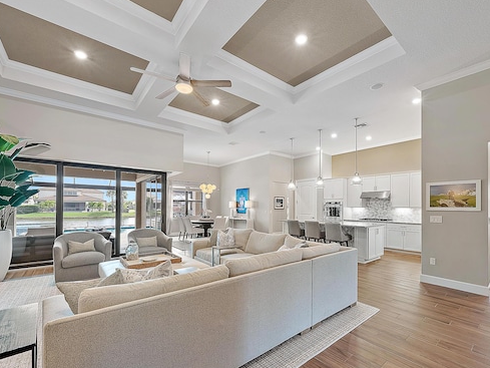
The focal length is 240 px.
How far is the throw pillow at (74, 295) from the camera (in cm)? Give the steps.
Opposite edges: (56, 283), (99, 283)
True span: about 29.6 cm
Span in the image = 99 - 56 = 43 px
Depth = focal length * true span / span in the image = 240 * 29.6 / 43 = 165.2 cm
